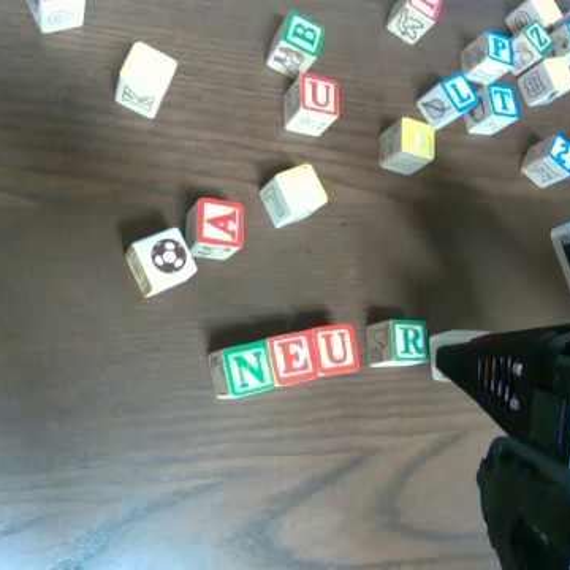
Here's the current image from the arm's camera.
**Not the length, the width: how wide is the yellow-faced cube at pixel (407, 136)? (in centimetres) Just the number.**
4.0

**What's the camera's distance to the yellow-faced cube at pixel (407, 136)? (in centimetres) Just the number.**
38.5

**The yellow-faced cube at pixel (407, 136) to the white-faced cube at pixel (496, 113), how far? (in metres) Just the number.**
0.102

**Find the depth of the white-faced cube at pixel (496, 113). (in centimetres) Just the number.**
42.4

